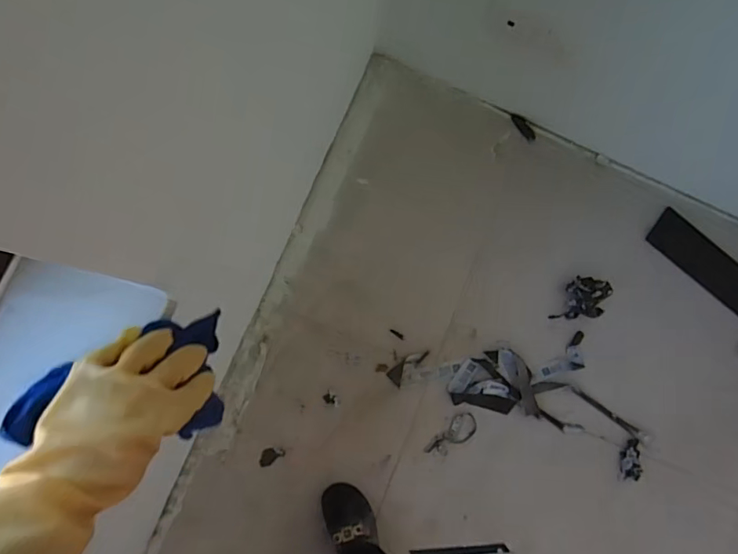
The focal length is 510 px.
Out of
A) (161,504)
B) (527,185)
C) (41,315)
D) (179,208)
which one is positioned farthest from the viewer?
(527,185)

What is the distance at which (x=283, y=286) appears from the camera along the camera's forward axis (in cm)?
105.8

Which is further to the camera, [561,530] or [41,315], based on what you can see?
[561,530]

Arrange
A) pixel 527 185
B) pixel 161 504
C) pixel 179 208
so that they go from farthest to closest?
pixel 527 185 → pixel 161 504 → pixel 179 208

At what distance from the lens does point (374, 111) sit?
1.122m

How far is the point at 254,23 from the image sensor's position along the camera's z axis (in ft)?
2.861

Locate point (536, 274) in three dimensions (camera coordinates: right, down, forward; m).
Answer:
(0.366, -0.006, 1.082)

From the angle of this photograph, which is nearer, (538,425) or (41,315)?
(41,315)

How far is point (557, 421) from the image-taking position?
103.4 cm

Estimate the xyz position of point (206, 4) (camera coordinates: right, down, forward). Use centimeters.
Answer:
(-24.9, -42.2, 81.2)

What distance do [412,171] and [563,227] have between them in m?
0.359

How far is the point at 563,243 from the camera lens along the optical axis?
1081 mm

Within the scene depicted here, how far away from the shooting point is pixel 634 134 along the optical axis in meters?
1.119

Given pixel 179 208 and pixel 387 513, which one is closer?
pixel 179 208

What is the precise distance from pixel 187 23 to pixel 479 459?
0.937 metres

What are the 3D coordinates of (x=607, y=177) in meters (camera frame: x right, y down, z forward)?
(0.560, -0.233, 1.147)

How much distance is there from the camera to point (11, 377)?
1.644ft

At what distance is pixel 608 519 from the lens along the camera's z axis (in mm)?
1006

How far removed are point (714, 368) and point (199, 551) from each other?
115.3 cm

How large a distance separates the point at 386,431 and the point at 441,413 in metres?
0.120

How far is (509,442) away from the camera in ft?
3.375

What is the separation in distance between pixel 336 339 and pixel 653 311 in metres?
0.745

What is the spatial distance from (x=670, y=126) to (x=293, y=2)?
2.786 feet
